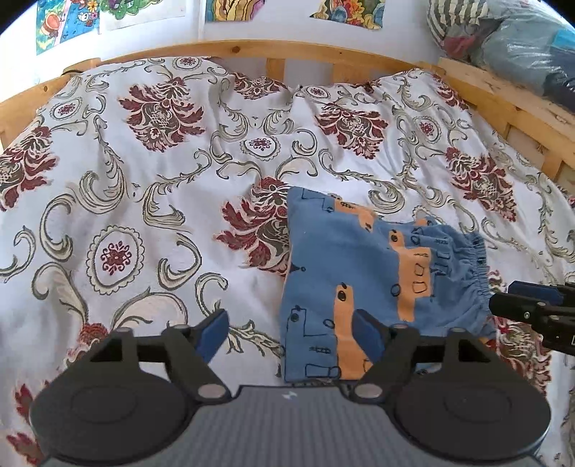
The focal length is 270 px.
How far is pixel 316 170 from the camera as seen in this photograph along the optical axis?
0.414 metres

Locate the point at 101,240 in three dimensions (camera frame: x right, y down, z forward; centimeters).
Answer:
(-19.7, -0.9, 22.9)

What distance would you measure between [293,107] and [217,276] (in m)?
0.407

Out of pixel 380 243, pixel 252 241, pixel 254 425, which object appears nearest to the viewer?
pixel 254 425

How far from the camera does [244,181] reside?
0.360 metres

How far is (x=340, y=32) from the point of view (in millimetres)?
589

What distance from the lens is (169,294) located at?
0.716ft

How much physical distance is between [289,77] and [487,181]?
1.840 ft

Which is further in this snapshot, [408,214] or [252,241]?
[408,214]

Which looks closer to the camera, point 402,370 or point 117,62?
point 402,370

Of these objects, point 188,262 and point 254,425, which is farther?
point 188,262

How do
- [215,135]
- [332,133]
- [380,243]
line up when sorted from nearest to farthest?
[380,243]
[215,135]
[332,133]

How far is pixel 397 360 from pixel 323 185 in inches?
13.49

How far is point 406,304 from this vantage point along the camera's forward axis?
0.206 meters

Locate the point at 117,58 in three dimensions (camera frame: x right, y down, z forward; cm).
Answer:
(-44.9, -49.9, 44.8)

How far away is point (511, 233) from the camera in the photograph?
31.6 centimetres

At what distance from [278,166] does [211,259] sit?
20.2cm

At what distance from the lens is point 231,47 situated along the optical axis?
0.526 m

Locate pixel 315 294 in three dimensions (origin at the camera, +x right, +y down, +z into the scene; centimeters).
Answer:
(1.9, 3.4, 20.4)

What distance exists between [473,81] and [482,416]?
905 mm

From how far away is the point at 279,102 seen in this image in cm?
52.0

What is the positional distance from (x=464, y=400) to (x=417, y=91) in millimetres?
707

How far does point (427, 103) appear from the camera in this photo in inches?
19.78
